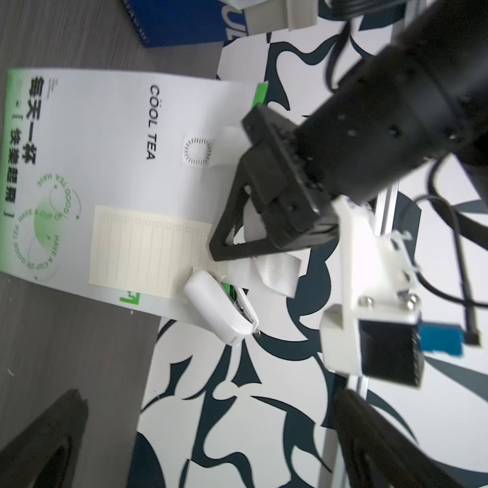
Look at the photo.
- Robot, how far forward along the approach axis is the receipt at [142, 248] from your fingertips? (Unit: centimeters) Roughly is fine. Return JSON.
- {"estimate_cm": 15}
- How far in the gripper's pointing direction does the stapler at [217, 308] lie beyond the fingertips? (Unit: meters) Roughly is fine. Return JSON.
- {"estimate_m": 0.10}
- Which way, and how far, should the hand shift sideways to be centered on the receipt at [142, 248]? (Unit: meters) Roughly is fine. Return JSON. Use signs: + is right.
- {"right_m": -0.07}
